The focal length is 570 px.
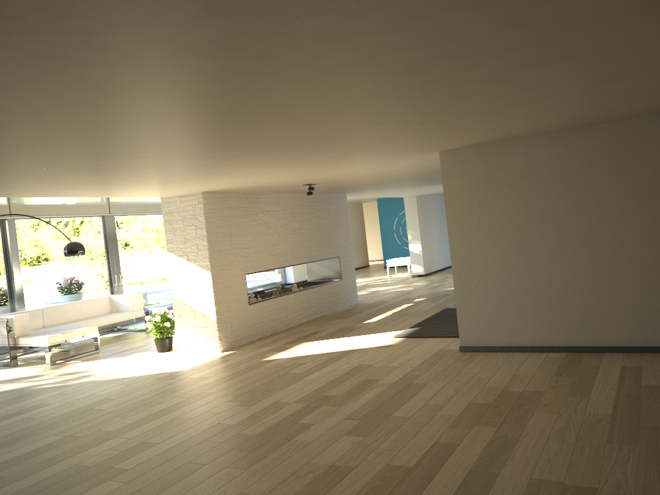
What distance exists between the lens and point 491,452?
3.11 meters

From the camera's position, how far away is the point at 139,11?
5.20ft

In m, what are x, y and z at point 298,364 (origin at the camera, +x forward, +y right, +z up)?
(5.79, -0.32, -1.26)

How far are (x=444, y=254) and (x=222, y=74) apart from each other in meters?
13.3

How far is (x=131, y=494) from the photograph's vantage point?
309cm

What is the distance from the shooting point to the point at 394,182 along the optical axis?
8.73 metres

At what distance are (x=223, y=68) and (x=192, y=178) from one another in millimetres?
3388

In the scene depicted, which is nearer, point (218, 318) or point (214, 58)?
point (214, 58)

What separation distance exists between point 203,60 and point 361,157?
11.0 feet

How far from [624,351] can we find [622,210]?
1192 millimetres

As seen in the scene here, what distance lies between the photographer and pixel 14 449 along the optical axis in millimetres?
4083

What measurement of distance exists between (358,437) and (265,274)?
1154 centimetres

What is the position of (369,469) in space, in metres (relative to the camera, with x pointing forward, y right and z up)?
(3.07, 0.21, -1.23)

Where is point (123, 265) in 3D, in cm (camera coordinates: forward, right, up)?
(1080, -390, -49)

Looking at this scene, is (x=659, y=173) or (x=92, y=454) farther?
(x=659, y=173)

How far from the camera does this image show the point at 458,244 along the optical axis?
5484 millimetres

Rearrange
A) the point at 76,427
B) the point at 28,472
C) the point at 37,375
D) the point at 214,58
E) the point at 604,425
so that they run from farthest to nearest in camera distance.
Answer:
the point at 37,375 → the point at 76,427 → the point at 28,472 → the point at 604,425 → the point at 214,58

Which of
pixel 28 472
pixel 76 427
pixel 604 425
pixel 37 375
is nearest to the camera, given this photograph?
pixel 604 425

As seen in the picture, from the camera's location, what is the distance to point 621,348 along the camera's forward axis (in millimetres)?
4841

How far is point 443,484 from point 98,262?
8.94 metres

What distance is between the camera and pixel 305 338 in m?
7.24

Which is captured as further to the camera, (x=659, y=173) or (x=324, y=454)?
(x=659, y=173)

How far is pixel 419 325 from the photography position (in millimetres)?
7127
